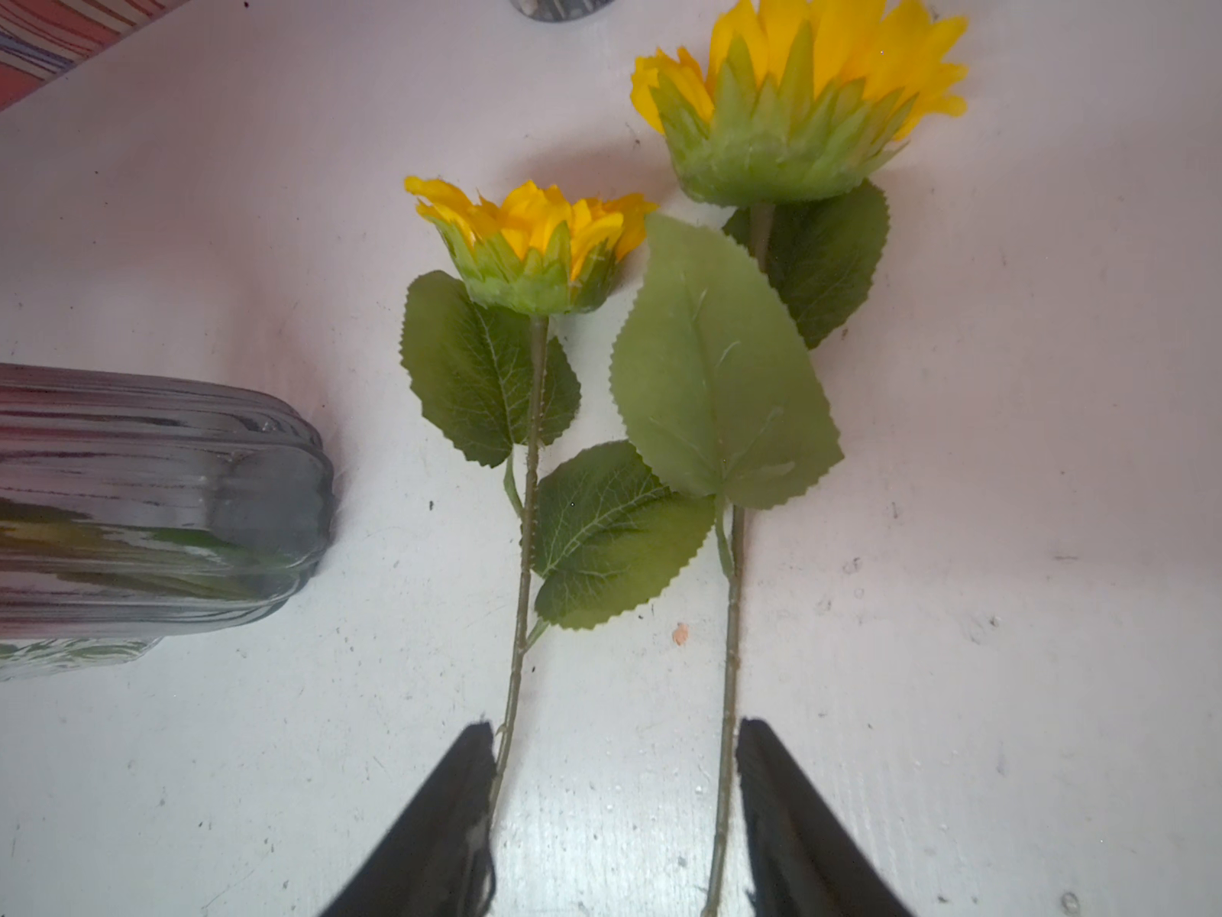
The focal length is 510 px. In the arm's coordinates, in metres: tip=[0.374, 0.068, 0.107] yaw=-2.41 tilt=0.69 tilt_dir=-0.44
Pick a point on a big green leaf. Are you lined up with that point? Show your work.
Big green leaf: pixel (621, 529)
Where the gripper would land, going straight down: (704, 652)
Gap right in the image ≈ -0.025 m
Gap up in the image ≈ 0.040 m
Image right, in the arm's axes = (cos(yaw), sin(yaw)) = (cos(-2.41), sin(-2.41)) = (-0.744, -0.668)
Image up, in the arm's axes = (-sin(yaw), cos(yaw)) = (0.668, -0.744)
Move = gap right * image right + gap up * image up = -0.025 * (-0.744, -0.668) + 0.040 * (0.668, -0.744) = (0.045, -0.013) m
Goal = tip + move = (0.374, 0.068) + (0.045, -0.013) = (0.419, 0.055) m
Length of the move = sqrt(0.045^2 + (-0.013)^2) = 0.047 m
Lined up (within 0.02 m)? 0.047 >= 0.02, so no
